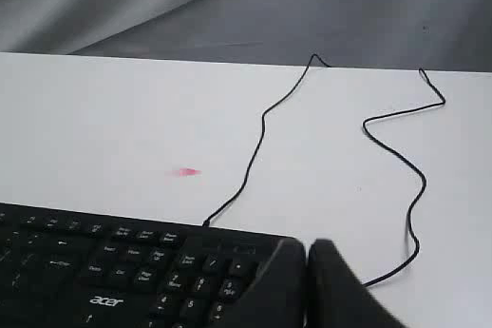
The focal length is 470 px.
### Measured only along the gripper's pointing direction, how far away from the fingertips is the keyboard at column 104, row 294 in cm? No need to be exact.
16 cm

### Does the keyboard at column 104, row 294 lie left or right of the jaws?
left

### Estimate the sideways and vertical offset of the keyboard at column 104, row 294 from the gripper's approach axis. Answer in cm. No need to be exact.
left by 13 cm and down by 11 cm

